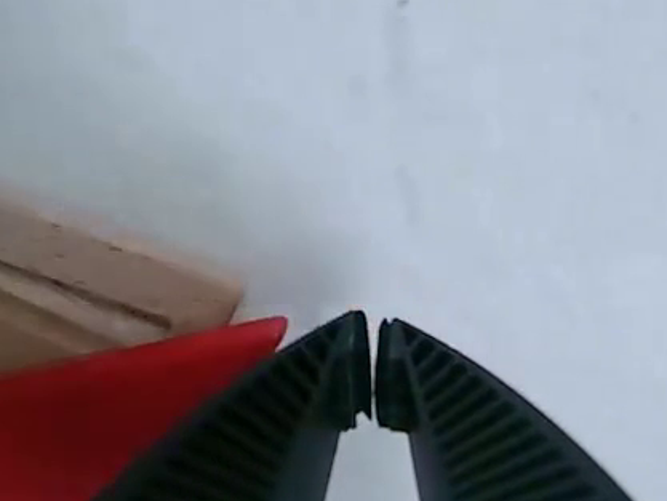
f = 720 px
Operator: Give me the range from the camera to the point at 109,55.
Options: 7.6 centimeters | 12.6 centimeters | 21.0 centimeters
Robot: 12.6 centimeters
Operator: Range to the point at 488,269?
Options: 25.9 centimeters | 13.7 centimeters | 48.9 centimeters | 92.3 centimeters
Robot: 13.7 centimeters
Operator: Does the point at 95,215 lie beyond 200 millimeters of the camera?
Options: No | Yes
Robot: No
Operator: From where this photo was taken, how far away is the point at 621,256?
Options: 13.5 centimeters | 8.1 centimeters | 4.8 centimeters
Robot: 13.5 centimeters
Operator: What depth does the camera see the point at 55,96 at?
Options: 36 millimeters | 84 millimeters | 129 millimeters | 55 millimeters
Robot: 129 millimeters
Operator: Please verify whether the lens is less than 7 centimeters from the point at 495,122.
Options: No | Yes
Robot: No
